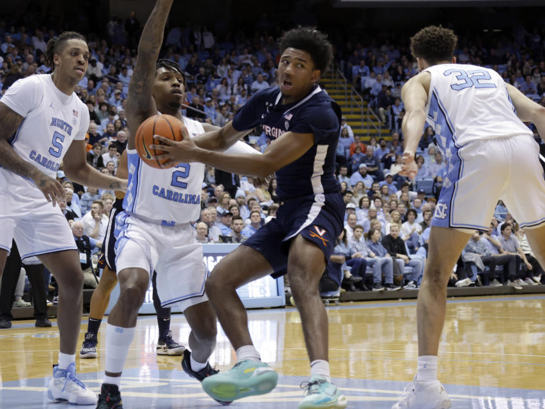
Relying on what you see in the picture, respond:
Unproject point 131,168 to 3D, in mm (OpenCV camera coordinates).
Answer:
(-849, -217, 4467)

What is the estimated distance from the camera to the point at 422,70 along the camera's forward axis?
14.8 ft

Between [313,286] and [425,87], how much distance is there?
53.9 inches

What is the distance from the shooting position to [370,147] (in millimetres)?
19300

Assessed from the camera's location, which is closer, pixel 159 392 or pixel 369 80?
pixel 159 392

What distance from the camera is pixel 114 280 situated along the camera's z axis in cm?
623

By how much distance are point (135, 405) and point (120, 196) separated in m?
2.29

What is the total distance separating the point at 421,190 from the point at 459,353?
11116 millimetres

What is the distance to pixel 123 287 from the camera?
3.92 m

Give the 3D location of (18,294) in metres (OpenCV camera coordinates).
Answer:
(-3.56, 1.27, 10.40)

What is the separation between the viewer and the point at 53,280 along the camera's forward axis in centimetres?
1098

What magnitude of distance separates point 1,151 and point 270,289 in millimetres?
7710

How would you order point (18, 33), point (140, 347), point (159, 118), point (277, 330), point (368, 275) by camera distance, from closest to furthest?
point (159, 118), point (140, 347), point (277, 330), point (368, 275), point (18, 33)

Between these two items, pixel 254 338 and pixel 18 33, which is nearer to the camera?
pixel 254 338

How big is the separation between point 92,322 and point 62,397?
2.08m

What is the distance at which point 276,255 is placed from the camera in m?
4.02

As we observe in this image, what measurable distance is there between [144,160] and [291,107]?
855 mm

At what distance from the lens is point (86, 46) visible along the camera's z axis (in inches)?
198

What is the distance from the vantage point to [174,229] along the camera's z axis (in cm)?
436

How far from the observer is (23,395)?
4.66 meters

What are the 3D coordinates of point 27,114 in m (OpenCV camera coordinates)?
(-1.57, -0.58, 4.75)

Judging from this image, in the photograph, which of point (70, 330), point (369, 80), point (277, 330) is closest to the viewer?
point (70, 330)

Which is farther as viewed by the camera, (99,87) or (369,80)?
(369,80)
